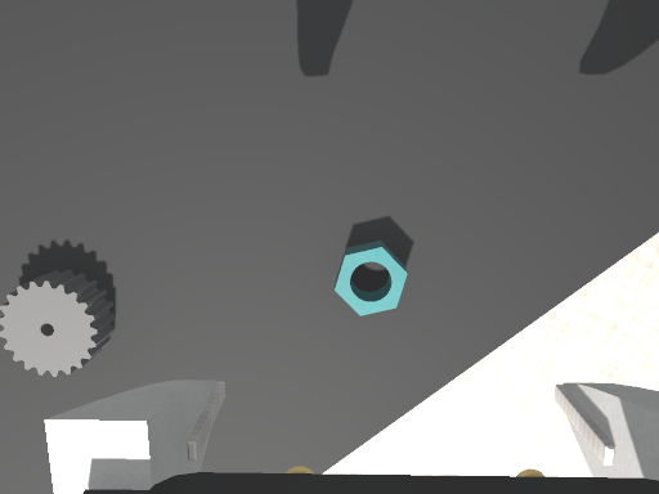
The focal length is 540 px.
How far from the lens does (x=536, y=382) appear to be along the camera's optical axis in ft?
0.777

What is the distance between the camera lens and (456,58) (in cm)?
20.9

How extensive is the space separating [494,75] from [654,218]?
0.087 m

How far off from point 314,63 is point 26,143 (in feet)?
0.400

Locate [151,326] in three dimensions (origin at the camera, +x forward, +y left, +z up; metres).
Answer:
(0.237, 0.078, -0.034)

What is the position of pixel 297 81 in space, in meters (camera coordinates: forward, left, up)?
(0.213, 0.012, 0.065)

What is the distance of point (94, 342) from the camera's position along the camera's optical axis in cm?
22.0

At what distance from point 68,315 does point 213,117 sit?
98 millimetres

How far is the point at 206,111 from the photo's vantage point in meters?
0.217

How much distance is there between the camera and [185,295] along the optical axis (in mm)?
234

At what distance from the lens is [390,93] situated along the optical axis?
213 millimetres

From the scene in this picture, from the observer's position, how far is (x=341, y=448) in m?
0.246

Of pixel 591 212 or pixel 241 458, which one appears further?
pixel 241 458

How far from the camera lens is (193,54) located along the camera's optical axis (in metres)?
0.213

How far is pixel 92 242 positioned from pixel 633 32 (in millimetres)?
230

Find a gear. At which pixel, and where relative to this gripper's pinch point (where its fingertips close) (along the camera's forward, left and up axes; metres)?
[57, 322], offset (0.087, 0.124, 0.004)

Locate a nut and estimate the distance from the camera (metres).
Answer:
[375,297], 0.222 metres
